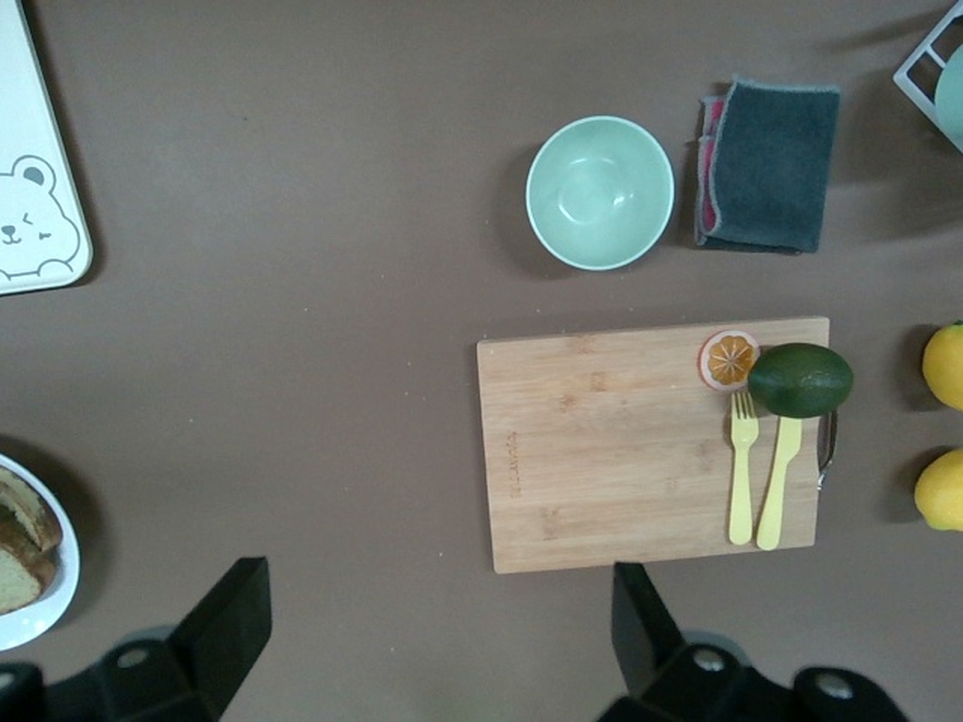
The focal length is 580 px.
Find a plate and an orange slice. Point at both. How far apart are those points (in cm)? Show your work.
Plate: pixel (27, 623), depth: about 56.8 cm
Orange slice: pixel (727, 357), depth: about 53.8 cm
Gap in the image plane: about 72.3 cm
Depth gap = 56.8 - 53.8 = 3.0 cm
Straight-line distance = sqrt(gap in the image plane^2 + depth gap^2) = sqrt(72.3^2 + 3.0^2) = 72.4 cm
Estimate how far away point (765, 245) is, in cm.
51.9
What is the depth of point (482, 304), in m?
0.54
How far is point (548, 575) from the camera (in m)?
0.60
